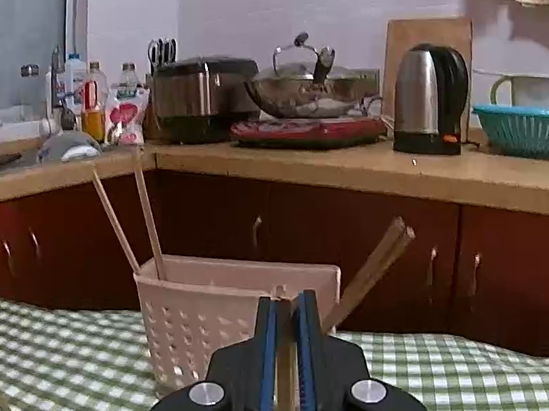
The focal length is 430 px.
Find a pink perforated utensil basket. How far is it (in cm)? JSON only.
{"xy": [202, 310], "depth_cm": 36.1}
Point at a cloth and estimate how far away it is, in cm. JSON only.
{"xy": [90, 366], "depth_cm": 46.1}
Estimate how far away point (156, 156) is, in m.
1.014
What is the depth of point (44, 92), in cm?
131.7
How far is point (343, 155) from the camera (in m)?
0.846
